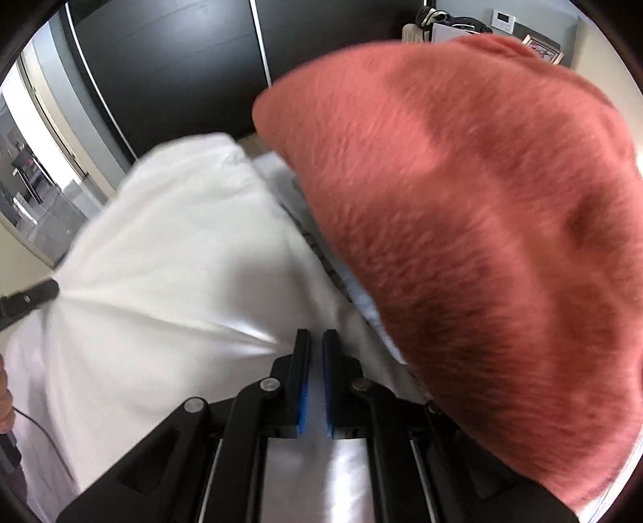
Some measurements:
Prompt: quick check: pixel (230, 120) or pixel (253, 238) closer to cam?
A: pixel (230, 120) B: pixel (253, 238)
Response: B

Prompt: Let me know whether pixel (286, 314) is farther from the camera than 26 cm.
A: No B: Yes
Response: A

Prompt: Say the depth of pixel (173, 195).
A: 8.0 cm B: 16.5 cm C: 3.9 cm
Response: B

Prompt: How far is pixel (407, 387) from me, looking through this camera?
A: 5.1 cm B: 9.4 cm C: 17.4 cm D: 2.8 cm
Response: B

Prompt: Taking depth into account, what's the distance between pixel (286, 314) and pixel (253, 238)?
A: 7.7 cm B: 3.5 cm C: 5.2 cm D: 2.4 cm
Response: C

Prompt: What is the depth value of pixel (266, 302)?
A: 26.1 cm B: 5.4 cm C: 11.9 cm D: 57.4 cm
Response: C

Prompt: Calculate the distance from pixel (173, 195) to pixel (230, 120).
A: 154.4 cm B: 41.7 cm C: 64.5 cm D: 99.8 cm
Response: D

